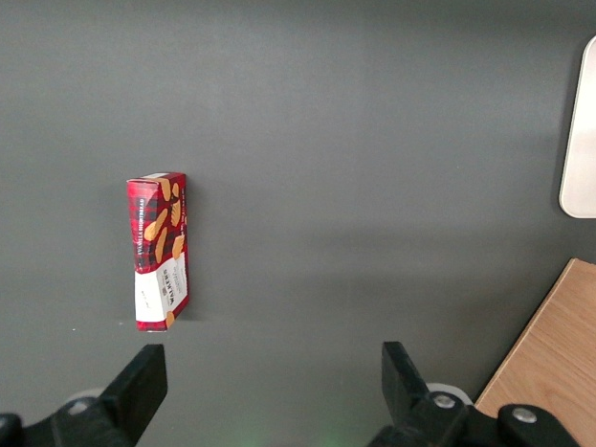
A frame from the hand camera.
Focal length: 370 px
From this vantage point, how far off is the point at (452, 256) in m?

About 0.570 m.

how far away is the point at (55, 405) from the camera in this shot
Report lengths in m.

Approximately 0.662 m.

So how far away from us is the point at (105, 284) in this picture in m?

Depth: 0.567 m.

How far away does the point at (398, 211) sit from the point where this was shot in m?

The depth is 0.552 m.

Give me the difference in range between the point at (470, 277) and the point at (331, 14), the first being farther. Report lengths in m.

Approximately 0.090 m.

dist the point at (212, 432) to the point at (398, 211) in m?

My estimate is 0.492 m.

